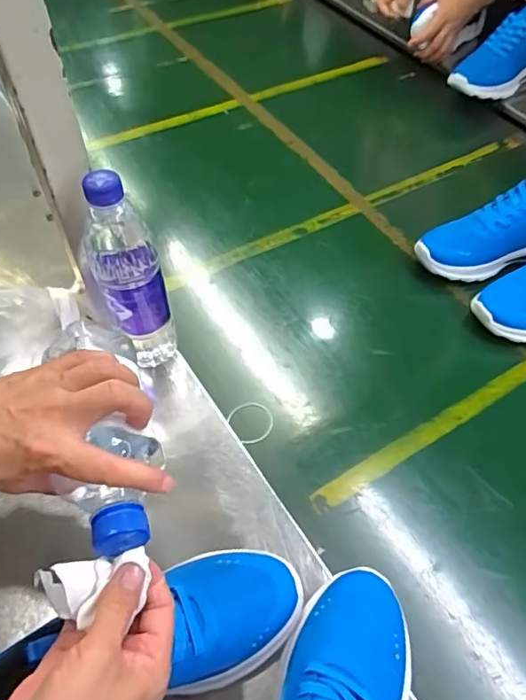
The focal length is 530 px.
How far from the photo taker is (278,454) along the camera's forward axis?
1.890 feet

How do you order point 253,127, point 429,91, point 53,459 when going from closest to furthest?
1. point 53,459
2. point 253,127
3. point 429,91

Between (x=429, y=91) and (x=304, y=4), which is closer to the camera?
(x=429, y=91)

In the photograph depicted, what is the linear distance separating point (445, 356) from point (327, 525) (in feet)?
0.877

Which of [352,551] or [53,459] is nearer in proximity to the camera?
[53,459]

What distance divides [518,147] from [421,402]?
1.905 feet

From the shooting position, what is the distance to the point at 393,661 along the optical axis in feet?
1.270

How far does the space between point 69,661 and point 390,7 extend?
3.562 feet

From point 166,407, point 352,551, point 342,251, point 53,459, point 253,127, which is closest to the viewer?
point 53,459

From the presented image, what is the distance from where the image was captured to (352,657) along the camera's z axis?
0.378 metres

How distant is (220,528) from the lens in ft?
1.628

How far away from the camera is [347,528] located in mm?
526

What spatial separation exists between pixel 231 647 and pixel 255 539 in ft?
0.358

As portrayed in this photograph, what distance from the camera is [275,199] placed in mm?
824

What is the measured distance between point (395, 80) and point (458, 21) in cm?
15.6

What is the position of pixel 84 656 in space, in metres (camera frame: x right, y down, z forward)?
(-0.089, 0.153, 0.267)

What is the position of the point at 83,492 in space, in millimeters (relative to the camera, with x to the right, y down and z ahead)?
(-119, 95, 356)

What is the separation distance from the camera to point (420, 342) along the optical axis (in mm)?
669

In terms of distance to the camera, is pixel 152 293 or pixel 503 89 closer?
pixel 152 293

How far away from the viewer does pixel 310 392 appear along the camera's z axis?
2.027ft

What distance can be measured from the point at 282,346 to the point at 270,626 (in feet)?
1.091

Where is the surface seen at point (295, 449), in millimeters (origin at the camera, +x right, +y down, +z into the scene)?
(36, 109, 578)

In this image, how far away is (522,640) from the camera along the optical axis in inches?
18.40
